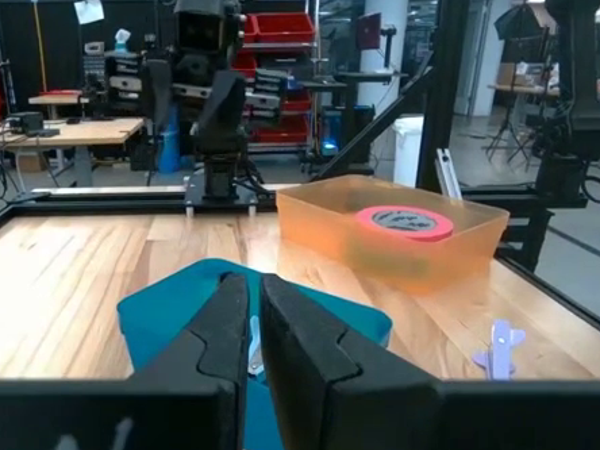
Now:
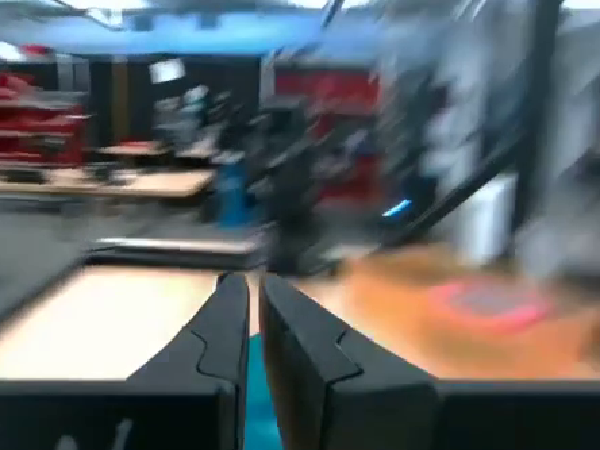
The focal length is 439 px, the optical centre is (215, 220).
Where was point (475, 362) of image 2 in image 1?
[397, 279]
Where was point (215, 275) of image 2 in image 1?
[149, 219]
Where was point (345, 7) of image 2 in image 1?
out of view
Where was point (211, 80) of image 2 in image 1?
[135, 20]
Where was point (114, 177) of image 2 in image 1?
[37, 128]
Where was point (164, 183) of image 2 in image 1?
[92, 131]
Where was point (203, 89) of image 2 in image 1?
[127, 30]
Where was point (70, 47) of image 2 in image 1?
out of view
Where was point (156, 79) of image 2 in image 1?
[74, 19]
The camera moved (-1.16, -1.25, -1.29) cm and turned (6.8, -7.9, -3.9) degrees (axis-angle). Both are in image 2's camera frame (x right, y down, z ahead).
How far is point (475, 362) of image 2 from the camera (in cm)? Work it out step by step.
In image 1: (397, 279)
Lens distortion: small
Corrected for the turn = (397, 279) rotated by (-6.8, 7.9, 3.9) degrees = (472, 355)
Parallax in y = 355 - 362 = -7 px, too small to triangulate
Depth by eye ~ 46.9 cm
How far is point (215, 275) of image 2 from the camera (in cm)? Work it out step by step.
In image 1: (149, 219)
Lens distortion: small
Corrected for the turn = (149, 219) rotated by (-6.8, 7.9, 3.9) degrees = (208, 269)
Parallax in x = 208 - 215 = -7 px, too small to triangulate
Depth by eye ~ 76.3 cm
